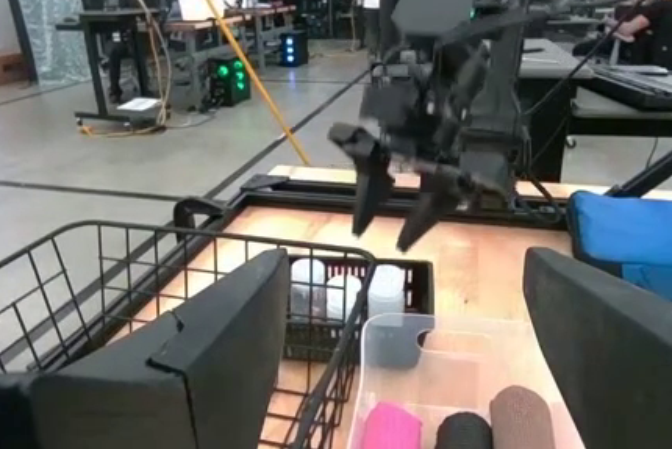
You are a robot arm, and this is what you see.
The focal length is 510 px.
Question: Assuming grippers parked at each side edge of the image and the closer one picks things up, will the right gripper pick up the brown roll near x=519, y=410?
Answer: Yes.

Question: Which piece, right or left, would the brown roll near x=519, y=410 land in if the picture were sliced top to bottom at a point between the pink roll near x=391, y=423 and the brown roll near x=519, y=410?
Answer: Right.

